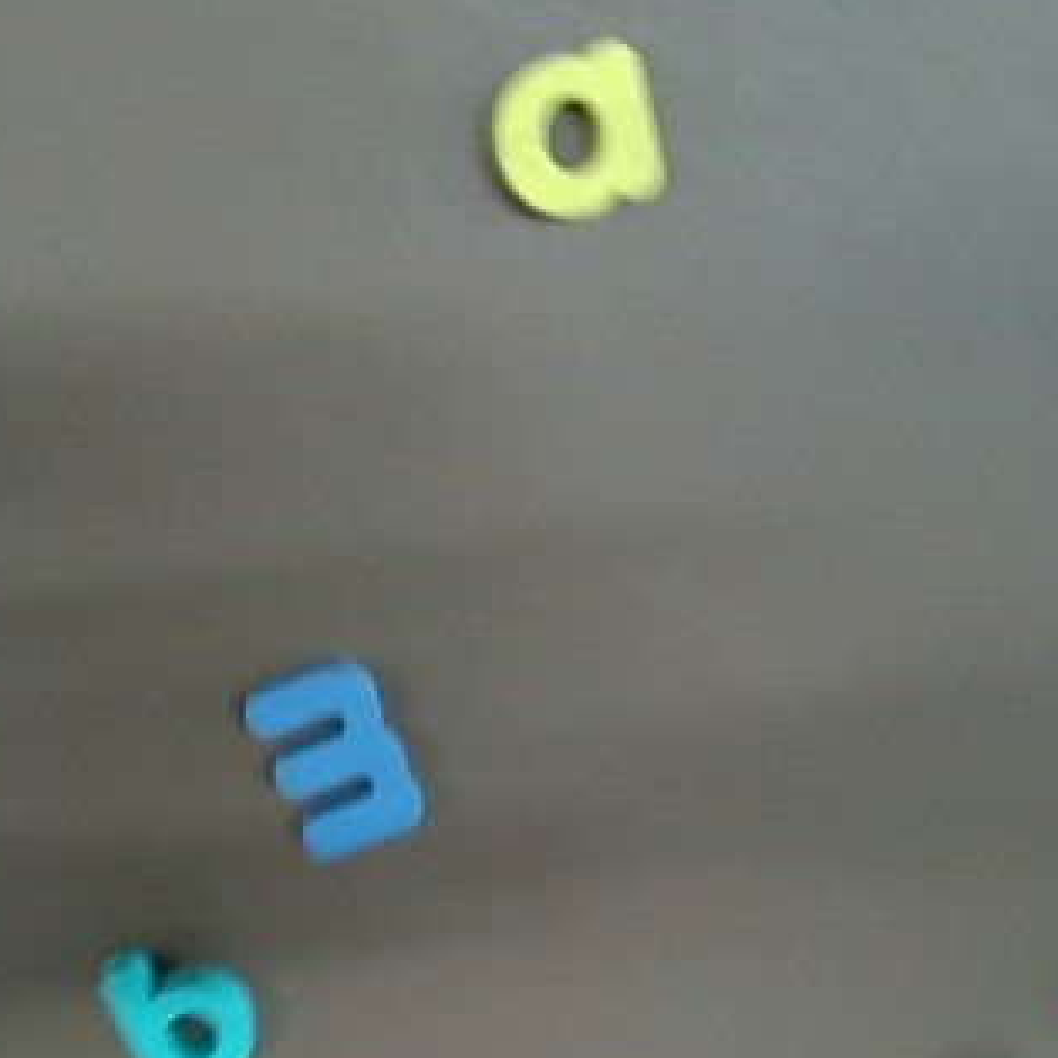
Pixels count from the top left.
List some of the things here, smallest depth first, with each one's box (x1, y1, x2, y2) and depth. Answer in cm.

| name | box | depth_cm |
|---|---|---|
| yellow letter a | [492, 37, 667, 219] | 21.1 |
| blue letter m | [243, 660, 425, 859] | 25.7 |

